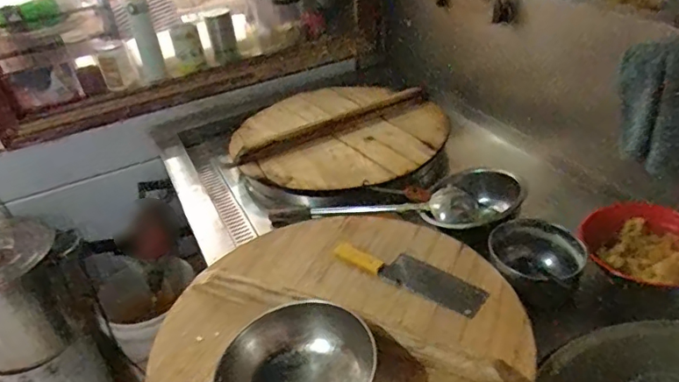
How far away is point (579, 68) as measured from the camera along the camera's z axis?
4.856 feet

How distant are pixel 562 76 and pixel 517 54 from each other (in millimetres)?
147

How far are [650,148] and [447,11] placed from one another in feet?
2.484

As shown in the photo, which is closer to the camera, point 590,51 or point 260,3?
point 590,51

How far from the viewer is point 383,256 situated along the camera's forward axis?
3.071 feet

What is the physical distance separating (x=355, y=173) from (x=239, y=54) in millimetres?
774

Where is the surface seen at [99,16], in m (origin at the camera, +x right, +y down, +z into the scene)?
(-0.738, -0.538, 1.597)

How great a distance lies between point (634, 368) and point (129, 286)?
145.1 centimetres

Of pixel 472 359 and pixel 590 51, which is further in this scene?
pixel 590 51

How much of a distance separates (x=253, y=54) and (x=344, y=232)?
3.271 ft

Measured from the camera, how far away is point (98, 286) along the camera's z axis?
5.259ft

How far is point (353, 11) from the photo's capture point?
179.4 cm

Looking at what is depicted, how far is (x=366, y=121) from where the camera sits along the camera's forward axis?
1.425 metres

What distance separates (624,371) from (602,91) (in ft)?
3.196

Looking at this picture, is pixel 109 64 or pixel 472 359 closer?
pixel 472 359

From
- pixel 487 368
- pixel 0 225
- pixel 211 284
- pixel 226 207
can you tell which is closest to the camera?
pixel 487 368

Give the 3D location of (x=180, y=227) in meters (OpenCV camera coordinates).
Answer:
(-0.547, 0.125, 1.784)

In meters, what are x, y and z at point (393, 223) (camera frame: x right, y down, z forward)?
(0.106, 0.065, 1.018)

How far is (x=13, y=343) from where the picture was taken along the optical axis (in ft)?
4.737

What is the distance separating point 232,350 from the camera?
2.350 feet

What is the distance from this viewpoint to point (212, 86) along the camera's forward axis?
5.535 feet

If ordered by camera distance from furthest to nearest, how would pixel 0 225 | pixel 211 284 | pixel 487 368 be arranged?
pixel 0 225
pixel 211 284
pixel 487 368

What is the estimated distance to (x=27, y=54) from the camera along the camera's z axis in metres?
1.571
